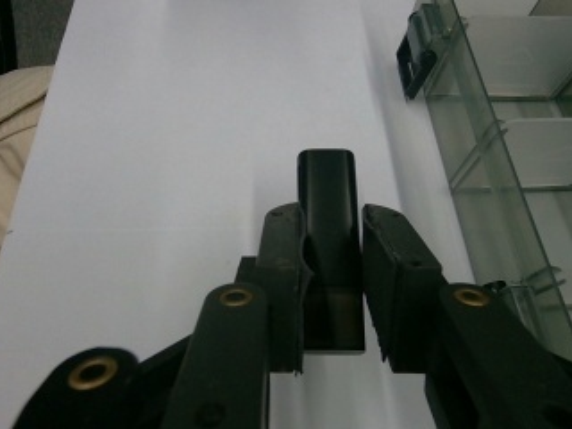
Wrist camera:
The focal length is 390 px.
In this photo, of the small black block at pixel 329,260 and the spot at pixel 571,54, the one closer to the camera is the small black block at pixel 329,260.
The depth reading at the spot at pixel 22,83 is 26.0 centimeters.
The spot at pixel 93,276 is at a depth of 13.7 centimeters.
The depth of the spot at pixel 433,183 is 15.7 centimeters.
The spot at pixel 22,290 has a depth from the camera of 13.4 centimeters.
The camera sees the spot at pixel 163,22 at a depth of 19.4 centimeters.
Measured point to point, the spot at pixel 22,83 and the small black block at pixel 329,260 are 27.0 centimeters apart.
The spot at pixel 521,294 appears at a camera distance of 10.3 centimeters.
